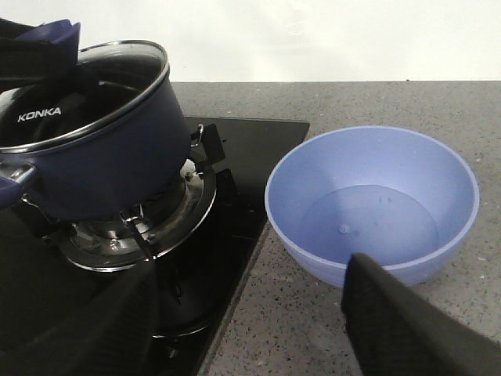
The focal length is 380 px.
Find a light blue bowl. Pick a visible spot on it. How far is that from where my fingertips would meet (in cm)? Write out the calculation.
Where the fingertips would meet: at (255, 284), depth: about 11.7 cm
Light blue bowl: at (387, 193), depth: about 32.2 cm
Forward = object depth - fingertip depth = 32.2 - 11.7 = 20.5 cm
Right of the fingertips: about 11.1 cm
Down from the fingertips: about -2.0 cm
Distance = sqrt(forward^2 + right^2 + down^2) = sqrt(20.5^2 + 11.1^2 + (-2.0)^2) = 23.4 cm
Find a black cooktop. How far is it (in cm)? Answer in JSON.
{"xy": [44, 287], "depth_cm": 37.0}
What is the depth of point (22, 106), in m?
0.31
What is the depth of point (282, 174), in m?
0.32
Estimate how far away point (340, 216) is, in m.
0.34
